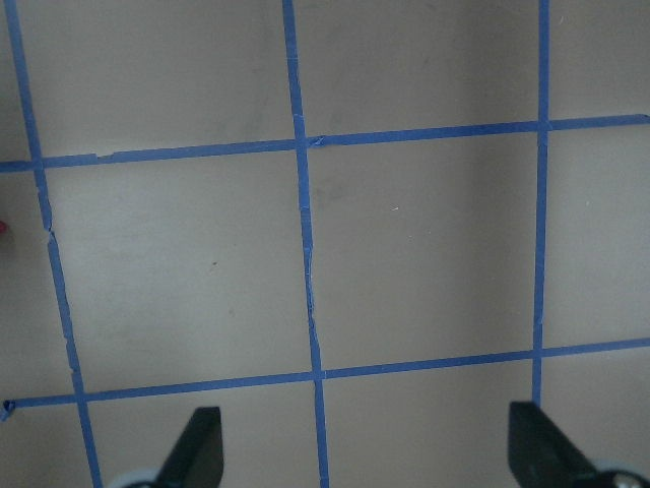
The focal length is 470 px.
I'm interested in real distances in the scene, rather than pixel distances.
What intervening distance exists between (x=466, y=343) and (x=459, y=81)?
0.868ft

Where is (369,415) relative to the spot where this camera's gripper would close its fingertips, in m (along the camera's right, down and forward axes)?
(0.034, 0.125, 0.349)

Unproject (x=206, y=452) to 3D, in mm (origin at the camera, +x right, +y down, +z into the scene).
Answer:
(-33, 57, 129)

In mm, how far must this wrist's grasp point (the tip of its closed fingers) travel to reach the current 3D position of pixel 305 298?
319

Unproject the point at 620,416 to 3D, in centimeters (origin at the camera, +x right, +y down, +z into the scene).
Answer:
(33.2, 19.3, 53.0)

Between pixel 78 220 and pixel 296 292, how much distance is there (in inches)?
8.58

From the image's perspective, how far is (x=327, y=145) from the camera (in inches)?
17.66

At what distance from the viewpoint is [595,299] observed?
1.638 ft

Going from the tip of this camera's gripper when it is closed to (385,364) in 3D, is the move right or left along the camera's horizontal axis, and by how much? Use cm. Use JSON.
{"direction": "right", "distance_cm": 5.0}

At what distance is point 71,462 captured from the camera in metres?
0.496

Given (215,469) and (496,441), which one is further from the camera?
(496,441)

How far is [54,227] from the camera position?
0.445m

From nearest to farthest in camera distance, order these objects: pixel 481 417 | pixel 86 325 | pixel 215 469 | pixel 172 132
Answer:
1. pixel 215 469
2. pixel 172 132
3. pixel 86 325
4. pixel 481 417

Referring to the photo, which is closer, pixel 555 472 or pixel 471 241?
pixel 555 472

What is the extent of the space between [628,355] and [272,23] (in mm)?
504

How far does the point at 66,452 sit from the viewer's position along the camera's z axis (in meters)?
0.494

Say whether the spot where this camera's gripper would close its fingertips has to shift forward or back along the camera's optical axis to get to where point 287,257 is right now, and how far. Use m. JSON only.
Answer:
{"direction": "forward", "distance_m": 0.308}

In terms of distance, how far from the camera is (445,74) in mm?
442

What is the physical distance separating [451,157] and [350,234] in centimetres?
12.3

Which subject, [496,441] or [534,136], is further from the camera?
[496,441]

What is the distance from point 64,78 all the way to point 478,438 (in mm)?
553

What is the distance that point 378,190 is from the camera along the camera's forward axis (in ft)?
1.511

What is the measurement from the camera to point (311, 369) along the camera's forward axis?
0.494m

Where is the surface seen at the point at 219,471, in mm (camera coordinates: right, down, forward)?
(-32, 69, 143)

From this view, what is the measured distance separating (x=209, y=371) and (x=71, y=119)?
275mm

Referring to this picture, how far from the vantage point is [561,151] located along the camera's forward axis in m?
0.465

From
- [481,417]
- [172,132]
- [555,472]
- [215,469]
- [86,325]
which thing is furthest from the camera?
[481,417]
